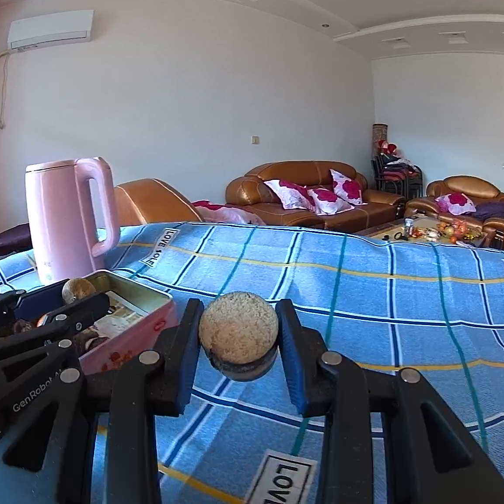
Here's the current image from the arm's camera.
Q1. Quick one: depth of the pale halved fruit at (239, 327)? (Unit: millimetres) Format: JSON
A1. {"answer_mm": 100}

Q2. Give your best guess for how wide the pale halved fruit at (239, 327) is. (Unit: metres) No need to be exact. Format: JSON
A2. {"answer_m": 0.03}

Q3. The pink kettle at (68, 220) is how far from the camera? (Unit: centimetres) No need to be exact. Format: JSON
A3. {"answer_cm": 39}

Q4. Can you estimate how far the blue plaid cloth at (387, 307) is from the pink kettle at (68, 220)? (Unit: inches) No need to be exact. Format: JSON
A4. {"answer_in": 19}

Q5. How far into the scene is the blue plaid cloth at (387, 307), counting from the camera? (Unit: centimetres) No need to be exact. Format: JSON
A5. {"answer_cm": 29}

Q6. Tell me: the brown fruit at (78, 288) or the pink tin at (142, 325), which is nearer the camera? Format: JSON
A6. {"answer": "brown fruit"}

